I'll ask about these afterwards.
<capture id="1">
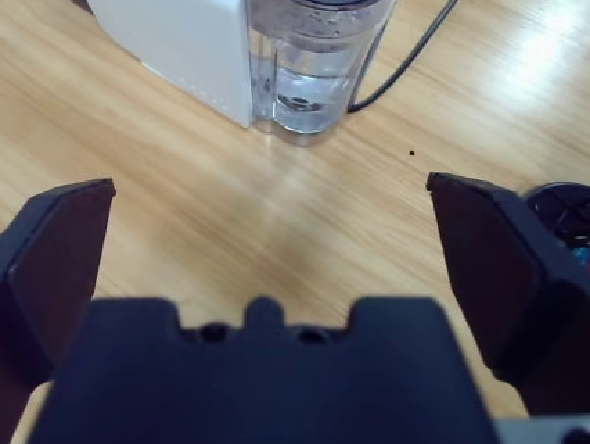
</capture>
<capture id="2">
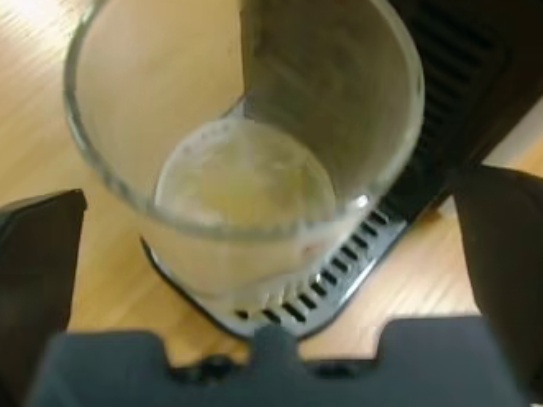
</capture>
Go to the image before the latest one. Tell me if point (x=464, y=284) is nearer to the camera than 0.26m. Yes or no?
yes
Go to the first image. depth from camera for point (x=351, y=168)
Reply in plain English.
Depth: 0.358m.
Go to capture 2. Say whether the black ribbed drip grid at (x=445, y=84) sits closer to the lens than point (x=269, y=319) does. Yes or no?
yes
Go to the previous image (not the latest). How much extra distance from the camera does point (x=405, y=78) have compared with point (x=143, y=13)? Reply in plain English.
I'd say 0.099m.
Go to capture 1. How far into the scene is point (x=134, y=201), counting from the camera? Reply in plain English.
Depth: 0.336m.
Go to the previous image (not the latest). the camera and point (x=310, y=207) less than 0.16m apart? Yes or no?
no
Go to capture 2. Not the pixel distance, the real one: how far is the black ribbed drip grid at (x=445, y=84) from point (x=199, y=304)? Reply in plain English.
~0.103m
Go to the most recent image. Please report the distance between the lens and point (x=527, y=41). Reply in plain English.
Somewhere near 0.098m.
